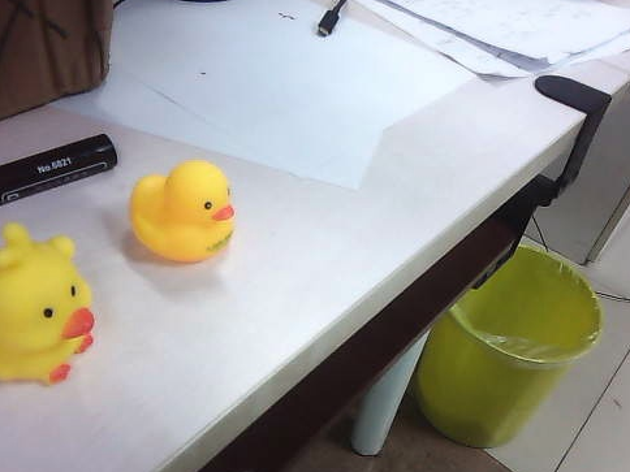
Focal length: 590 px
Q1. what is distance between point [428, 290] and point [191, 446]
Use cm.
A1. ~17.8 centimeters

Q2. How much farther from the viewer is the lime-green bin located at [512, 356] than point [428, 290], in cm?
A2. ~47.8 centimeters

Q3. Point [288, 143] farther than point [191, 446] by, in cm?
A3. ~15.2 centimeters

Q4. Next, the distance between point [95, 362] and the lime-green bin located at [512, 356]. Use cm.
A4. ~70.2 centimeters

Q5. Range to point [95, 362], in cm?
A5. ~22.2 centimeters

Q6. From where this photo was taken, how far away is point [146, 314], in cm?
A6. ~24.3 centimeters

